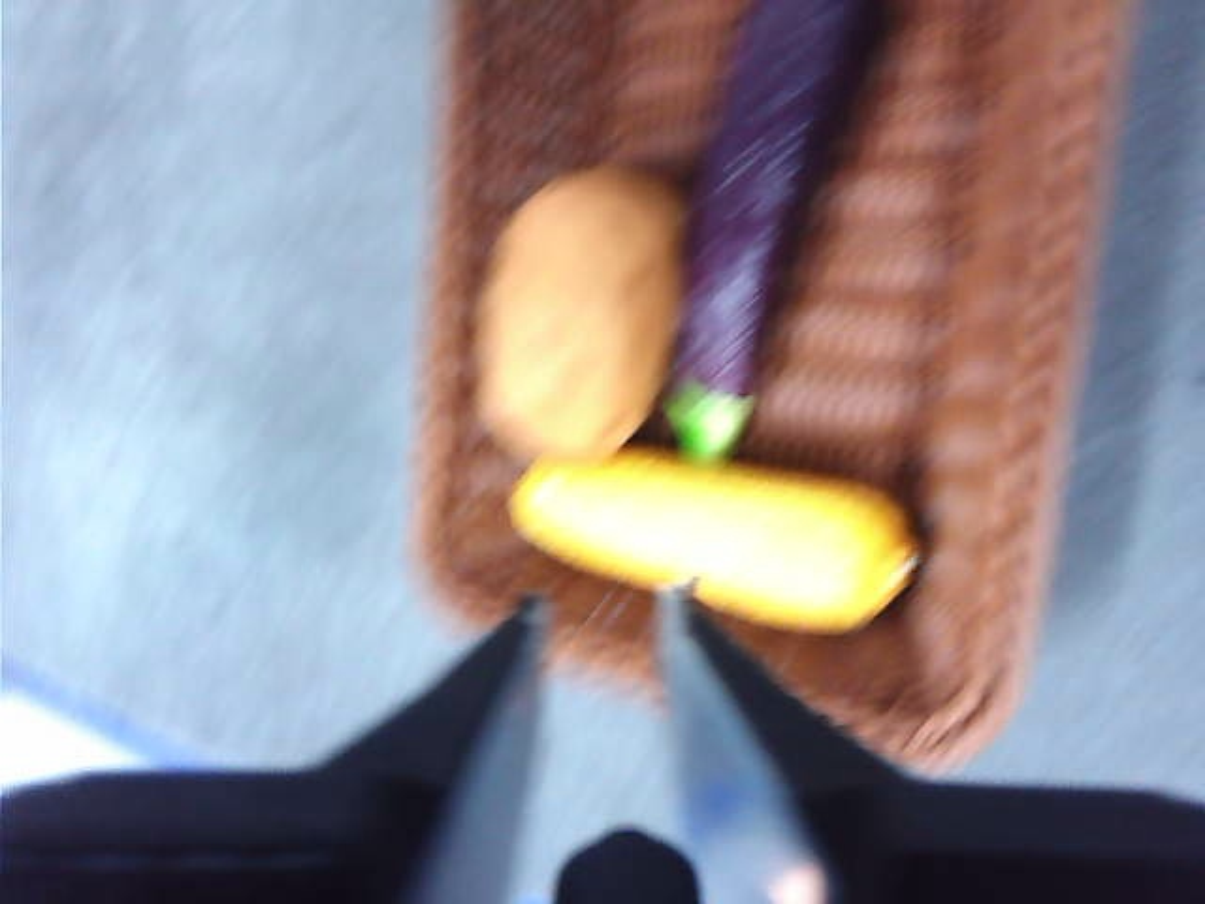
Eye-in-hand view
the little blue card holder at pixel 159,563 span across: not in frame
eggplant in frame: yes
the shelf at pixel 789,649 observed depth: not found
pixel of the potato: 575,313
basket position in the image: 1027,377
